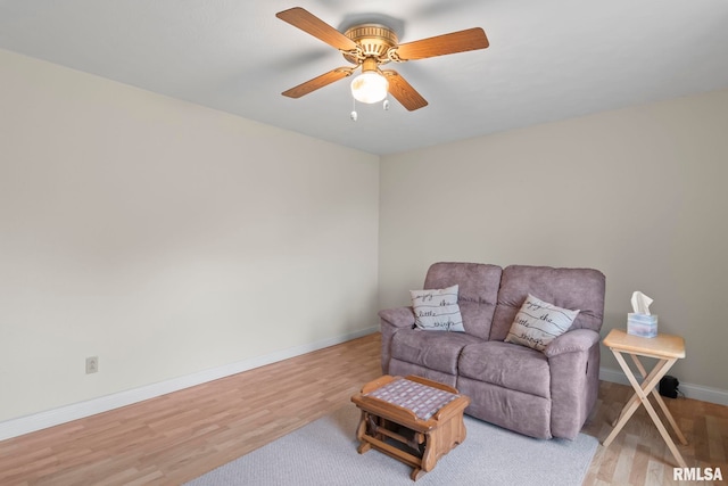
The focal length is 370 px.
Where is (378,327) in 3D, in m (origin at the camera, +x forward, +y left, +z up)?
(5.12, -0.19, -1.15)

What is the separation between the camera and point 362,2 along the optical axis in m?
1.86

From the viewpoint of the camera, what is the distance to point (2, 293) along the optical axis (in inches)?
93.1

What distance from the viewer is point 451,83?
9.10ft

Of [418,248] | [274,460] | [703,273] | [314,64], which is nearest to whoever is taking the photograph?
[274,460]

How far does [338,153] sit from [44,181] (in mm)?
2826

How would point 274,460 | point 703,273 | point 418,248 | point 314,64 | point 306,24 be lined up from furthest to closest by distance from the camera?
point 418,248 > point 703,273 > point 314,64 > point 274,460 > point 306,24

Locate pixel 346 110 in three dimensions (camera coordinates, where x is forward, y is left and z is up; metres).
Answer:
(3.35, 0.16, 1.18)

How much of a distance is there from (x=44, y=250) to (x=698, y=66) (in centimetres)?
455

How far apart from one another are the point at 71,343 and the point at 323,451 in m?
1.93

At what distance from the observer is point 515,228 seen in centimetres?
390

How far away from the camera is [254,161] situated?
368 centimetres

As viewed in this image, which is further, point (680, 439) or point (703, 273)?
point (703, 273)

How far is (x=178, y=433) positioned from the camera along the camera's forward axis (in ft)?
8.01

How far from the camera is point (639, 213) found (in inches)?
127

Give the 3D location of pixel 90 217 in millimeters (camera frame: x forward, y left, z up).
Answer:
(2697, 1972, 180)

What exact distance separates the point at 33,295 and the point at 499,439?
3170 millimetres

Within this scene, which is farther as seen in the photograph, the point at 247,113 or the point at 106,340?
the point at 247,113

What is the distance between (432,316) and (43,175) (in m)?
2.99

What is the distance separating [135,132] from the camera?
291cm

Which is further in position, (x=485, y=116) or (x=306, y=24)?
(x=485, y=116)

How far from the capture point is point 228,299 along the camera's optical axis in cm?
350

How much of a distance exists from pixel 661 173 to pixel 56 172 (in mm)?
4618
